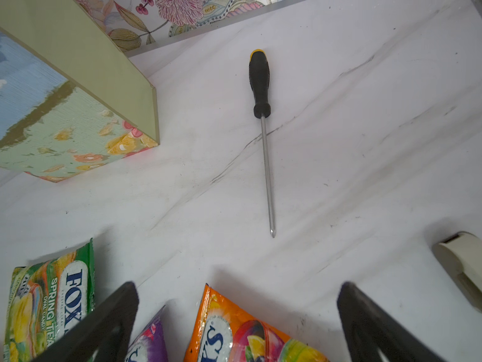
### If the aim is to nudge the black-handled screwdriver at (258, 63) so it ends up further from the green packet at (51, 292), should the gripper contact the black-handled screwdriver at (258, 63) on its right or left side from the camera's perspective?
Left.

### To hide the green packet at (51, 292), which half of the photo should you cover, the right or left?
Left.

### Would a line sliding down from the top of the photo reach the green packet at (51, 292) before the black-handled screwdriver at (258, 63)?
No.

